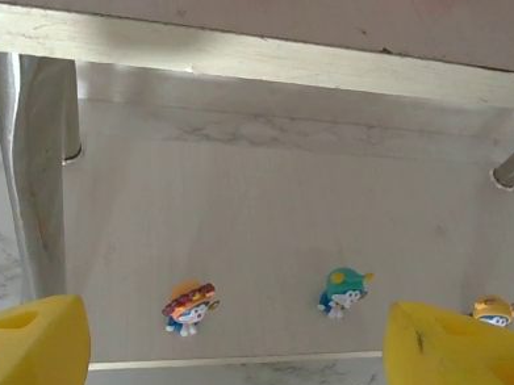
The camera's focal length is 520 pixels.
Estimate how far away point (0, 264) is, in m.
0.43
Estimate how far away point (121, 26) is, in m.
0.13
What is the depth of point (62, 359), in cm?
8.3
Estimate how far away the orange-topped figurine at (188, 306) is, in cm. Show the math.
Physical size: about 2.8 cm
Edges: (171, 293), (203, 318)
Size in the image = sqrt((203 - 171)^2 + (318 - 293)^2) = 41 px
Depth = focal length * physical size / size in the image = 520 * 2.8 / 41 = 35.5 cm
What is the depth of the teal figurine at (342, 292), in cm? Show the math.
Physical size: about 2.8 cm
Edges: (326, 286), (361, 299)
Size in the image = sqrt((361 - 326)^2 + (299 - 286)^2) = 37 px
Depth = focal length * physical size / size in the image = 520 * 2.8 / 37 = 39.4 cm
